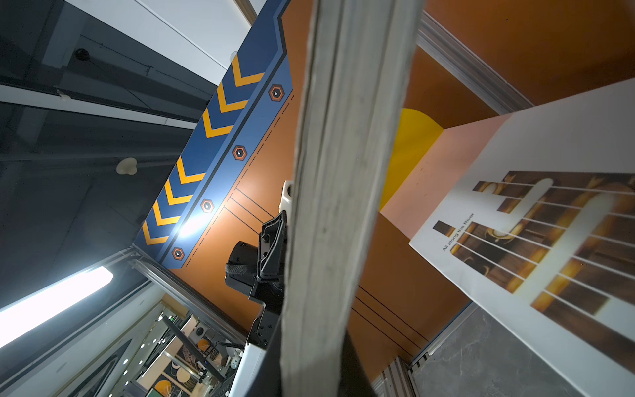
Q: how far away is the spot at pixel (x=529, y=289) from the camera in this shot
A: About 12.7 cm from the camera.
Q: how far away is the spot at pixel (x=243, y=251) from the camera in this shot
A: About 36.4 cm from the camera.
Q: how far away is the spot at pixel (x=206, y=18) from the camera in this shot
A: About 184.4 cm from the camera.
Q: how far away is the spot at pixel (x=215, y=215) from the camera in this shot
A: About 71.8 cm from the camera.
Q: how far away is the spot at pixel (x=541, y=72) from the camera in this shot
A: About 46.4 cm from the camera.
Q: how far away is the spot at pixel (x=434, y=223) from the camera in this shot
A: About 23.7 cm from the camera.
